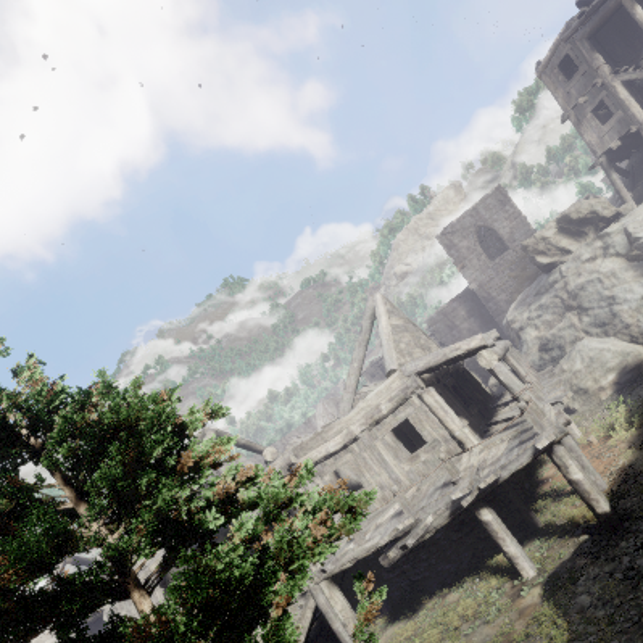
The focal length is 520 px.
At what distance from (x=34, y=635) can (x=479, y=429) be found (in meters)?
13.5

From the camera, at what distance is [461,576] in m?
13.4

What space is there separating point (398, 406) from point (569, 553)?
19.0 ft

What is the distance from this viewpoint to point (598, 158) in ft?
81.5

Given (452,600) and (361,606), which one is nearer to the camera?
(361,606)

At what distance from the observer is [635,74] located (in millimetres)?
23078

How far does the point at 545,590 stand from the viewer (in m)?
9.74

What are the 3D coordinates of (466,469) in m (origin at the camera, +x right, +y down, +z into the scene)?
(3.60, 3.69, 12.04)

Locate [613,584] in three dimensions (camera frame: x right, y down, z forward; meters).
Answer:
(5.17, 4.66, 8.16)

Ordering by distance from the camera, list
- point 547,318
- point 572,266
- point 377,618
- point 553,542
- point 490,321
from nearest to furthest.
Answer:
point 553,542 < point 377,618 < point 572,266 < point 547,318 < point 490,321

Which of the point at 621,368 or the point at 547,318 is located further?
the point at 547,318

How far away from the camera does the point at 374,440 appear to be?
14722 millimetres

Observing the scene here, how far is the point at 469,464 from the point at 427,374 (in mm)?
4141

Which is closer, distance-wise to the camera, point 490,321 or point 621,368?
point 621,368

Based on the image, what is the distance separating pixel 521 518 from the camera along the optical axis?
42.1ft

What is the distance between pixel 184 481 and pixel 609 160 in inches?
1084

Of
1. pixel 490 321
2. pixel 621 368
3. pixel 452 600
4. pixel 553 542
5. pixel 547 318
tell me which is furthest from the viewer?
pixel 490 321

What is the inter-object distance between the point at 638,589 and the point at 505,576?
4292 millimetres

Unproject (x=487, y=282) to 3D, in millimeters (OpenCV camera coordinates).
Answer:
(12690, -2729, 38304)

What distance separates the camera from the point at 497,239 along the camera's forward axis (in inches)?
1698

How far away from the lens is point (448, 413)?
13754 millimetres

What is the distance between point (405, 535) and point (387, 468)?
2673 millimetres

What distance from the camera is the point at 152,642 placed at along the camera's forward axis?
4190mm
